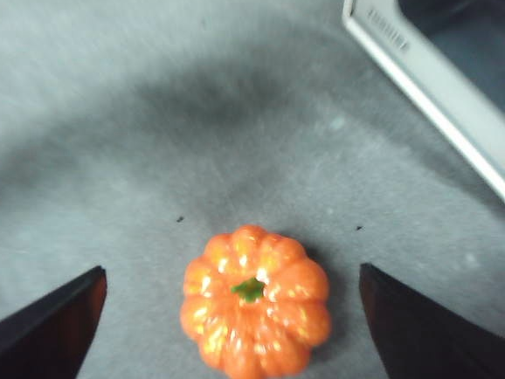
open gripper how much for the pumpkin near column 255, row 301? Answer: Close to 3.0 inches.
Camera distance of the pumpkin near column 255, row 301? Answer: Somewhere near 8.0 inches.
